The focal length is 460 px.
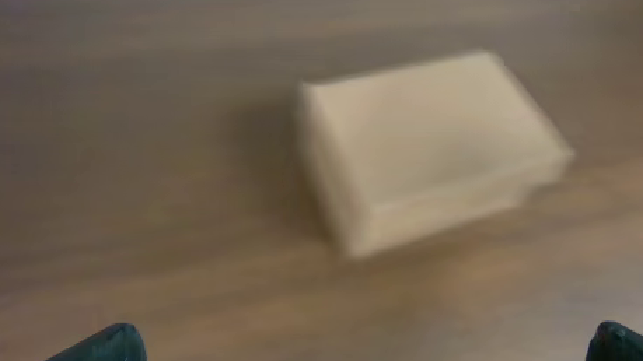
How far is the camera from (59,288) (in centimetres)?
41.0

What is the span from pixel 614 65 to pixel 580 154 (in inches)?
7.45

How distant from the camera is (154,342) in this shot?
15.35 inches

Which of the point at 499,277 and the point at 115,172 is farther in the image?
the point at 115,172

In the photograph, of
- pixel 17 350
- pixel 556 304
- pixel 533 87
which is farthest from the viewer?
pixel 533 87

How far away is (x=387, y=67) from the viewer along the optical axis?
569mm

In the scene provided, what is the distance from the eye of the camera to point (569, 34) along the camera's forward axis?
627 millimetres

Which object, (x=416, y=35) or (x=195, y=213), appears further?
(x=416, y=35)

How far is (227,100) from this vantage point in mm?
530

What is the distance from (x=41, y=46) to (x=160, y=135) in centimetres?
19.4

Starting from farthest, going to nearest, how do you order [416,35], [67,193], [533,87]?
[416,35]
[533,87]
[67,193]

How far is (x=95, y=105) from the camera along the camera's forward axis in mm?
516

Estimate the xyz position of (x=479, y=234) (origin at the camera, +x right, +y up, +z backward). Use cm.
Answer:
(16.3, -5.5, -45.2)

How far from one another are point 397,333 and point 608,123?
0.39m

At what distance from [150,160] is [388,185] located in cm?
26.1

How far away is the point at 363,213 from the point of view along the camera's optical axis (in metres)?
0.35

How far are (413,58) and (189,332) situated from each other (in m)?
0.41

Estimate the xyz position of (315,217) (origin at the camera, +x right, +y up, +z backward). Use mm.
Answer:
(-4, -37, -456)

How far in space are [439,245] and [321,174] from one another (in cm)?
13.7

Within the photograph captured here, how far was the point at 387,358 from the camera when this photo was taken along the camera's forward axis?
38.7 centimetres

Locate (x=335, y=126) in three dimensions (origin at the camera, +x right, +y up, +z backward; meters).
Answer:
(0.013, 0.045, -0.384)

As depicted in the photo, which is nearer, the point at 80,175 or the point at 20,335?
the point at 20,335

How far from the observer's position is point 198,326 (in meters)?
0.40
